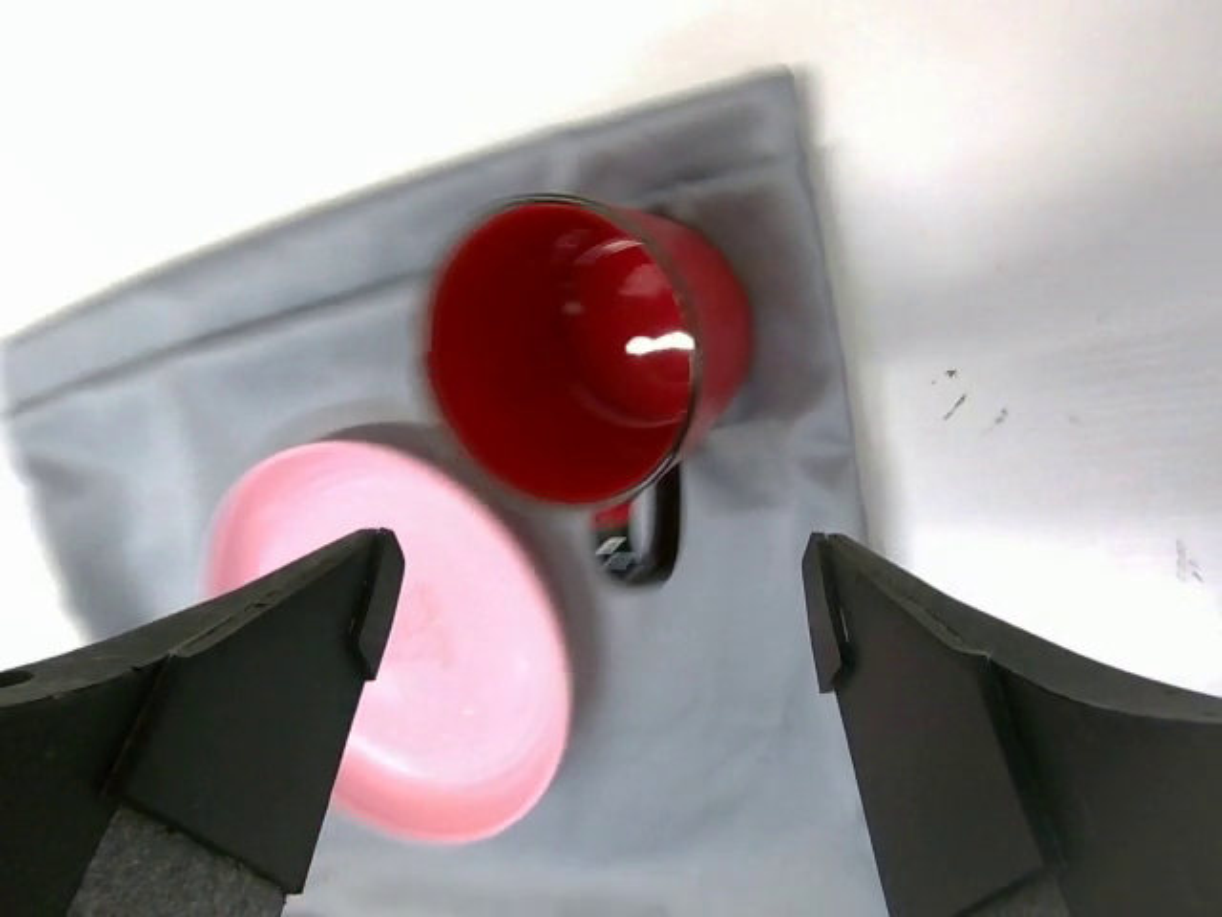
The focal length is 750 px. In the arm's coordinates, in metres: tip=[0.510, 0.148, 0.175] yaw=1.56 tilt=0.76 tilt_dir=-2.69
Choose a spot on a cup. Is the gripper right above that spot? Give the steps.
Cup: pixel (592, 323)
Where the gripper would land: (762, 433)
Offset right in the picture ≈ -0.064 m
Offset up in the picture ≈ 0.039 m
Picture right, in the arm's axes = (cos(yaw), sin(yaw)) = (cos(1.56), sin(1.56)) = (0.011, 1.000)
Picture up, in the arm's axes = (-sin(yaw), cos(yaw)) = (-1.000, 0.011)
Move = offset right · picture right + offset up · picture up = -0.064 · (0.011, 1.000) + 0.039 · (-1.000, 0.011) = (-0.040, -0.064) m
Target = tip + move = (0.510, 0.148) + (-0.040, -0.064) = (0.470, 0.084) m
Length of the move = √((-0.040)² + (-0.064)²) = 0.075 m
Lined up (within 0.02 m)? 0.075 ≥ 0.02, so no
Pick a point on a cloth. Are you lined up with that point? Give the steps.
Cloth: pixel (701, 797)
Where the gripper would land: (762, 433)
Offset right in the picture ≈ -0.021 m
Offset up in the picture ≈ -0.164 m
Picture right, in the arm's axes = (cos(yaw), sin(yaw)) = (cos(1.56), sin(1.56)) = (0.011, 1.000)
Picture up, in the arm's axes = (-sin(yaw), cos(yaw)) = (-1.000, 0.011)
Move = offset right · picture right + offset up · picture up = -0.021 · (0.011, 1.000) + (-0.164) · (-1.000, 0.011) = (0.164, -0.023) m
Target = tip + move = (0.510, 0.148) + (0.164, -0.023) = (0.674, 0.125) m
Length of the move = √(0.164² + (-0.023)²) = 0.166 m
Lined up (within 0.02 m)? 0.166 ≥ 0.02, so no
